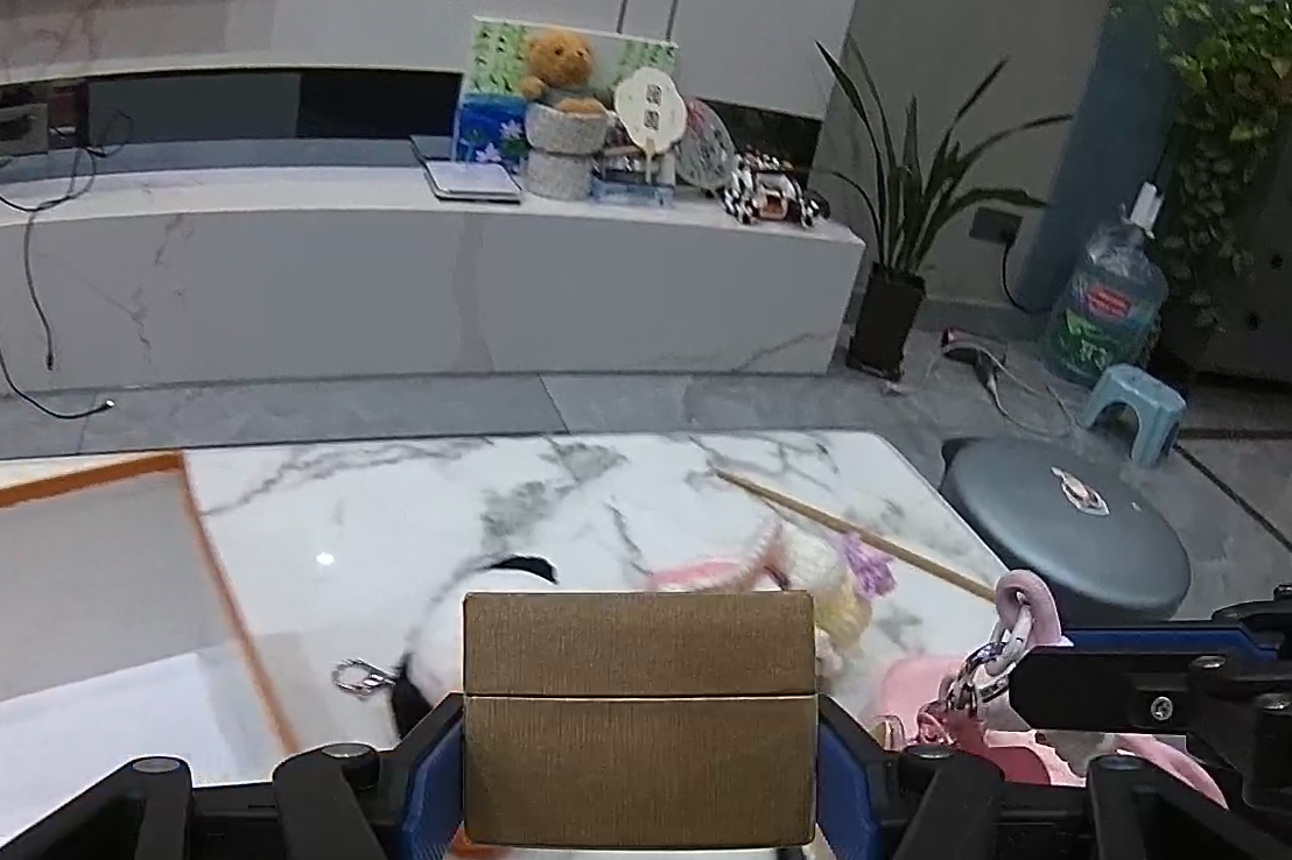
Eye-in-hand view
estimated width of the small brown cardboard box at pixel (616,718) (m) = 0.054
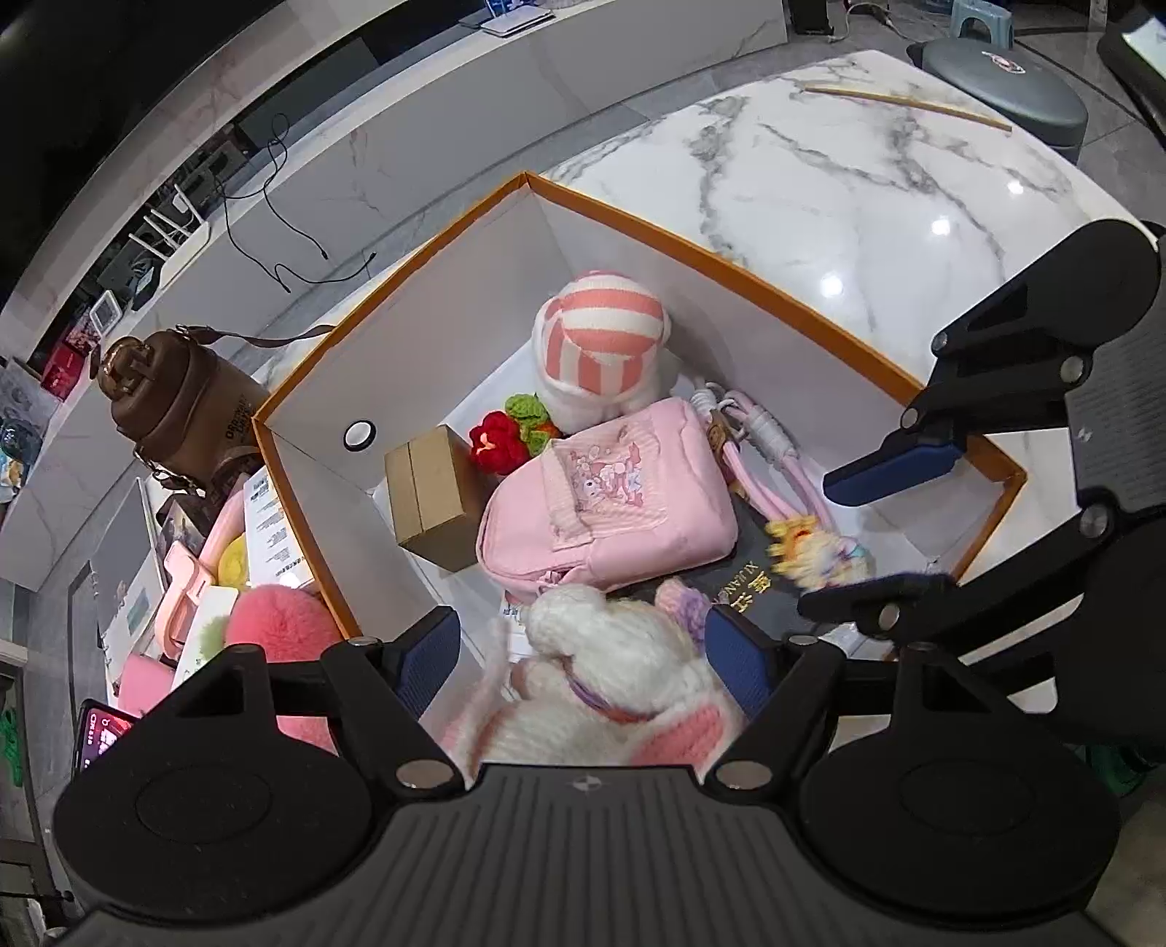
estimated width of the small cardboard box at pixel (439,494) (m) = 0.055
